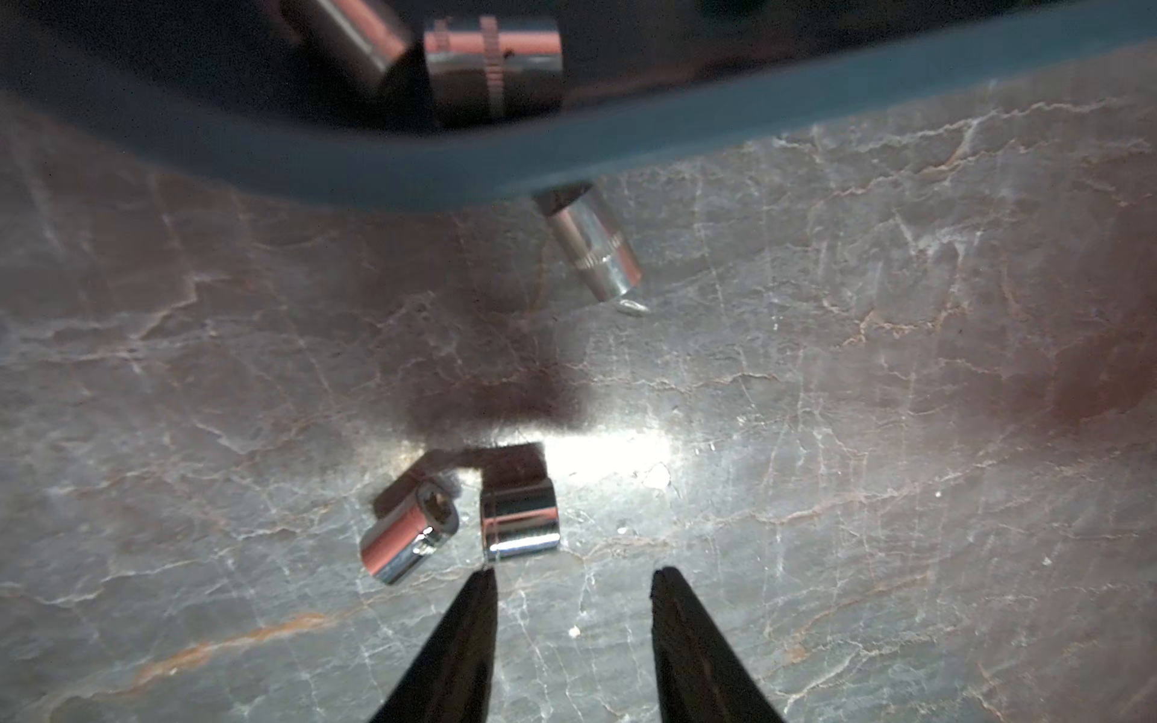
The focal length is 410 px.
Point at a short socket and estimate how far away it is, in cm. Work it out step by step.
Location: (419, 523)
Edges: (389, 512), (428, 555)
Size in the image = sqrt((428 - 389)^2 + (555 - 512)^2) = 58 px
Real size: about 1.5 cm
Depth = focal length * real size / size in the image = 410 * 1.5 / 58 = 10.6 cm
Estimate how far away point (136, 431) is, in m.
0.099
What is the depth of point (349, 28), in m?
0.072
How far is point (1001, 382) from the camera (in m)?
0.155
